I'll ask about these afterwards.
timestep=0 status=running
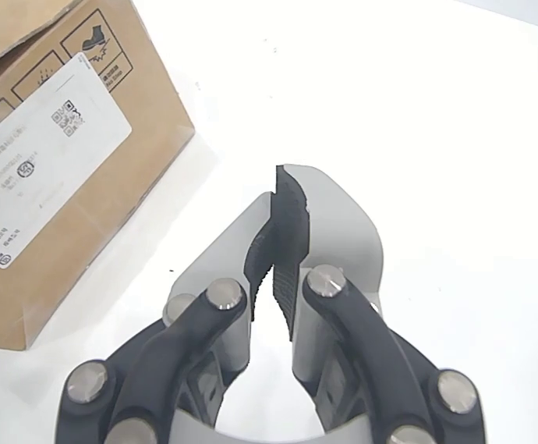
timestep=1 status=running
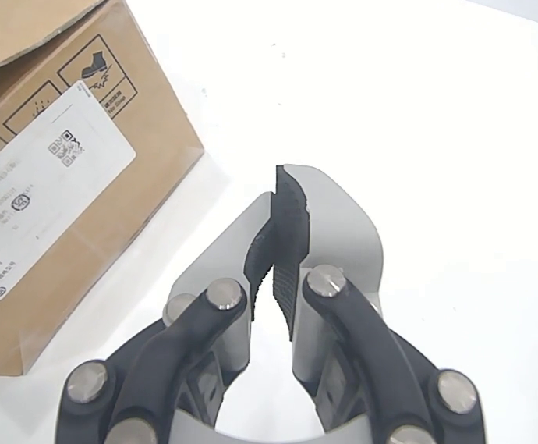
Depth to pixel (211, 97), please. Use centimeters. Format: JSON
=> {"answer_cm": 37.9}
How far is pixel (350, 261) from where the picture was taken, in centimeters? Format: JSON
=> {"answer_cm": 10.1}
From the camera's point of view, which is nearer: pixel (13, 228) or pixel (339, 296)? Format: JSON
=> {"answer": "pixel (339, 296)"}
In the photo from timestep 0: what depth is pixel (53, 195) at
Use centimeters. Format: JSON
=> {"answer_cm": 25.5}
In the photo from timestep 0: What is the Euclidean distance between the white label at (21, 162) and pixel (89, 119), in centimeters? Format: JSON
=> {"answer_cm": 5.0}
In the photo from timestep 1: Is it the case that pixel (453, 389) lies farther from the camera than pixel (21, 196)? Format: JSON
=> {"answer": false}
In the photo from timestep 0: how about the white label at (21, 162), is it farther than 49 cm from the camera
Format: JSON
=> {"answer": false}
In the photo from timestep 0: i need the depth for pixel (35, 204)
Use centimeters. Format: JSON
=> {"answer_cm": 24.6}
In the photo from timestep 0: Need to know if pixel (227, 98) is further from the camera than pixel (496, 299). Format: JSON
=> {"answer": true}
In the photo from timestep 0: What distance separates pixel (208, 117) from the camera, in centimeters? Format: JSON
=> {"answer_cm": 37.3}
